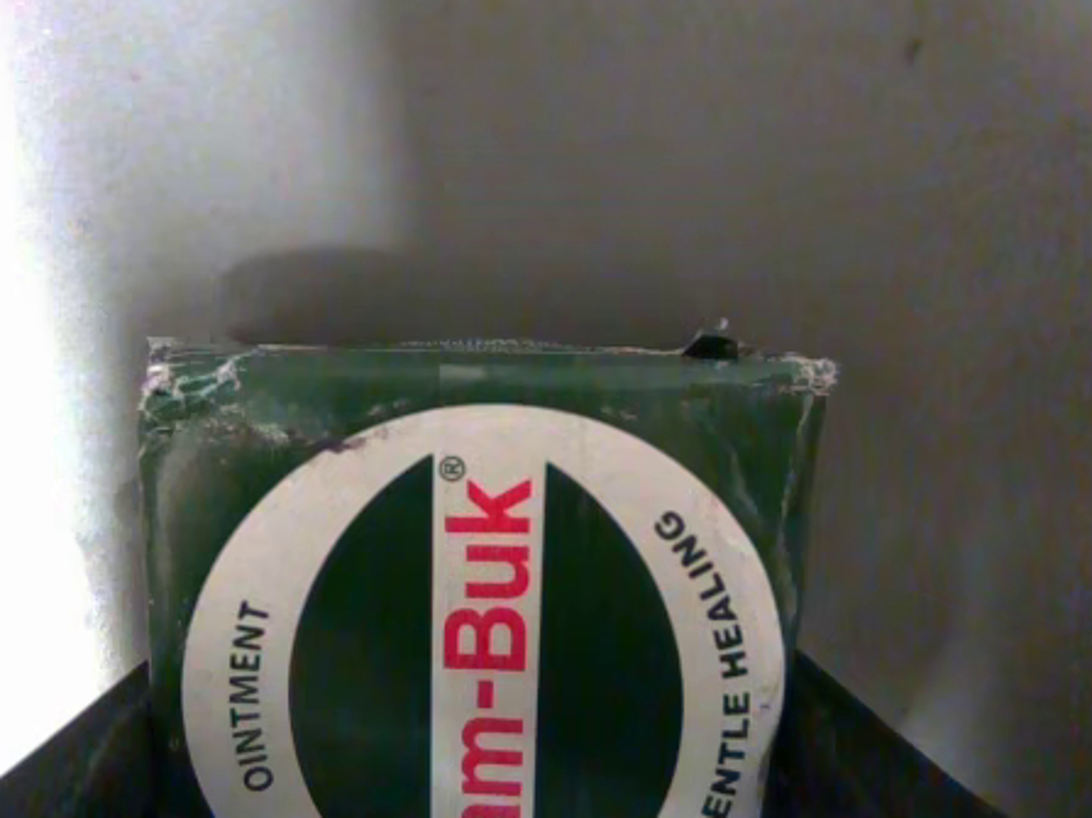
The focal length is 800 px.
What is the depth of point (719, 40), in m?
0.09
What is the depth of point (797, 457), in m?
0.07
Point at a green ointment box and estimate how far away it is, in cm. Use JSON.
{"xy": [480, 526], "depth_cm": 6.7}
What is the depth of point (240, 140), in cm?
8.6
